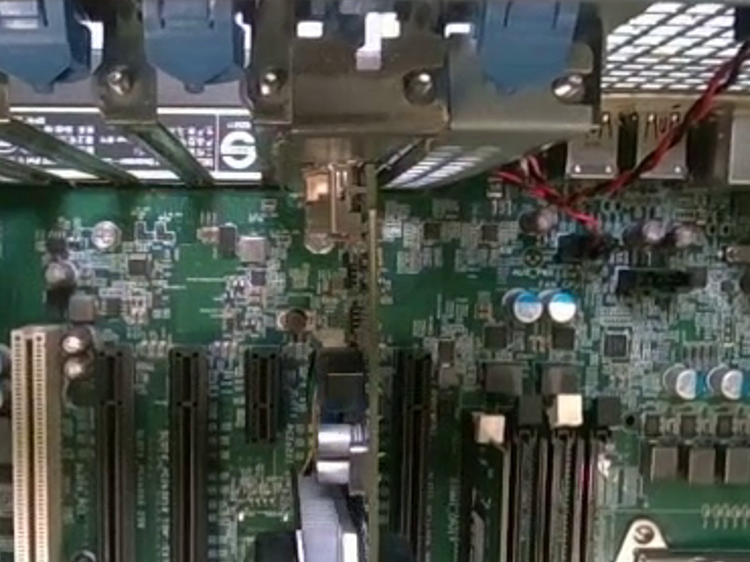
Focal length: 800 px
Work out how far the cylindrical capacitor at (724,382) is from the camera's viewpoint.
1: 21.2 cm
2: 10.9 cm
1
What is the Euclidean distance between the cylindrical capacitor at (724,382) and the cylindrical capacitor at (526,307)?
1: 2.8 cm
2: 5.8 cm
2
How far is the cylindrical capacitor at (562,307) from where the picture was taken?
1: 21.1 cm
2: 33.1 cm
1
